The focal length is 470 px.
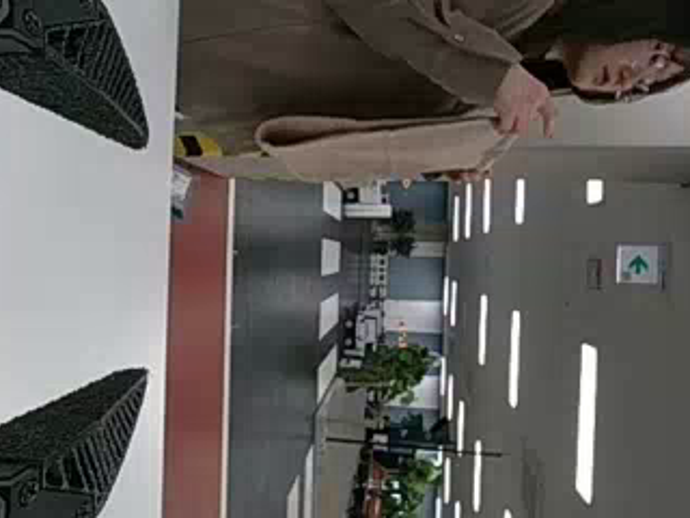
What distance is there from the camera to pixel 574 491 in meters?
4.038

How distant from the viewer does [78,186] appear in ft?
1.475

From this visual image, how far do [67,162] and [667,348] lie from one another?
3229 mm

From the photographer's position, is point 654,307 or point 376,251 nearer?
point 654,307

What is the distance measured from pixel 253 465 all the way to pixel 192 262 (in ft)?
6.855

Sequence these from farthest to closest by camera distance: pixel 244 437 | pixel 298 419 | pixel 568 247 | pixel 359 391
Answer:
pixel 359 391 > pixel 298 419 > pixel 568 247 > pixel 244 437

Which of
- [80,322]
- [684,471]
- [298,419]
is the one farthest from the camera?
[298,419]

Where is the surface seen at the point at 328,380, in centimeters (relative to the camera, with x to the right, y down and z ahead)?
(-28.0, 206.7, 792.5)

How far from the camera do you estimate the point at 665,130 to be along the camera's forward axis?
191.1 cm

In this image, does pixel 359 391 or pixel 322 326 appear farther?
pixel 359 391

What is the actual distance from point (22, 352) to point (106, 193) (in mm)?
185

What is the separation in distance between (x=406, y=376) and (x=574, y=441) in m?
5.022

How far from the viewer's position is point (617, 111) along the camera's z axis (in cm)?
193.0

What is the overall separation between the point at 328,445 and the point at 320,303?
2379mm

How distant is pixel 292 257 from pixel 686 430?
11.706 ft

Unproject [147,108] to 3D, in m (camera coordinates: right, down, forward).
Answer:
(-0.243, -0.185, 0.564)

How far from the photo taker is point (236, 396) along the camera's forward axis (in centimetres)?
330.4

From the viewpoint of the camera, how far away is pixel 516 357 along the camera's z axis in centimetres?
604.6

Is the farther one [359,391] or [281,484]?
[359,391]

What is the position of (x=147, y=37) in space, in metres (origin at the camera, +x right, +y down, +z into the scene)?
(-0.242, -0.271, 0.559)

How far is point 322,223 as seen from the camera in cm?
685.6

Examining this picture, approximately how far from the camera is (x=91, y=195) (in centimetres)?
46.9

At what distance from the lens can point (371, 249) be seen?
39.286ft
